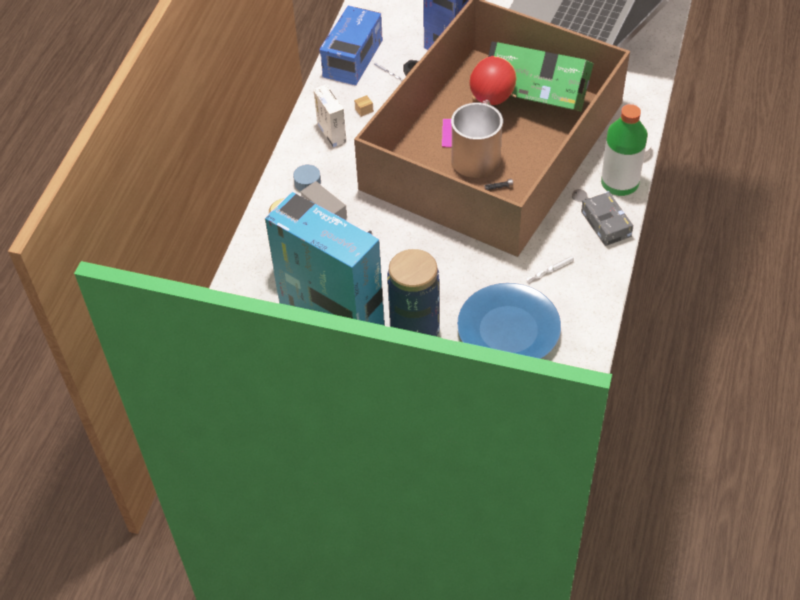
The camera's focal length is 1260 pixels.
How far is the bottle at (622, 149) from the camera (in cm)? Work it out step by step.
True size ~ 6.3 cm
Opposite edges: (605, 146), (644, 153)
Size in pixels = sqrt((644 - 605)**2 + (153 - 146)**2) = 40 px
Depth = focal length * true size / size in pixels = 1260 * 6.3 / 40 = 198.4 cm
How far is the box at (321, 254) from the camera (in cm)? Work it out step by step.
True size ~ 16.7 cm
Opposite edges: (269, 243), (380, 267)
Size in pixels = sqrt((380 - 269)**2 + (267 - 243)**2) = 114 px
Depth = focal length * true size / size in pixels = 1260 * 16.7 / 114 = 184.6 cm
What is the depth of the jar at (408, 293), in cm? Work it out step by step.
True size ~ 7.4 cm
Opposite edges: (388, 293), (439, 293)
Size in pixels = 439 - 388 = 51 px
Depth = focal length * true size / size in pixels = 1260 * 7.4 / 51 = 182.8 cm
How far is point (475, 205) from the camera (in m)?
1.97
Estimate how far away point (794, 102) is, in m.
3.27
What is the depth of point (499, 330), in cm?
192.0
